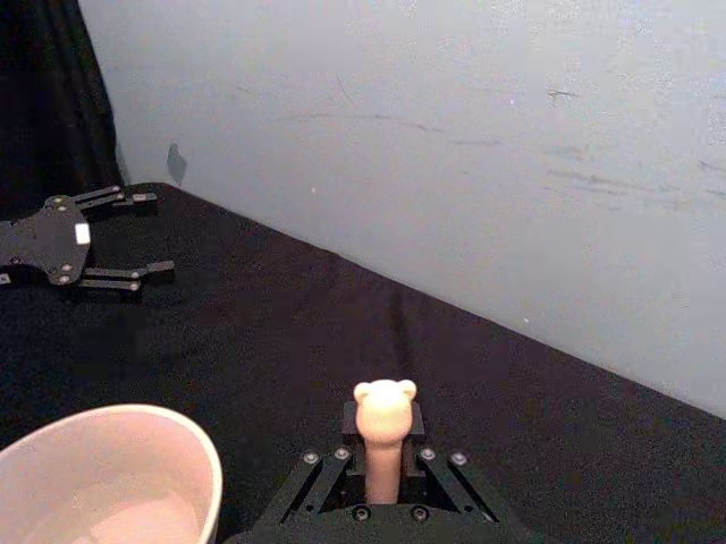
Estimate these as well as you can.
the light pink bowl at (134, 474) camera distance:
26.9 centimetres
